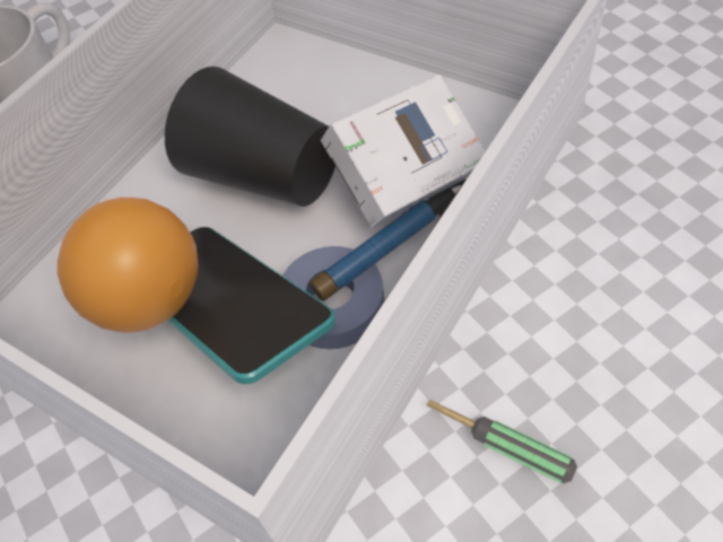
Operator: From the screwdriver at (516, 445), how far is the marker at (380, 245)? Say it as you would aloud.
Robot: fifteen centimetres
Operator: Distance from the box at (403, 149) to the cup at (246, 139)? Say it as you would aloud.
Robot: eleven centimetres
Operator: Give the depth of the cup at (246, 139) relative to the camera. Say it as you would aloud.
Robot: forty-nine centimetres
Operator: Looking at this photo, what's the depth of the marker at (380, 245)? Say it as you would aloud.
Robot: forty-seven centimetres
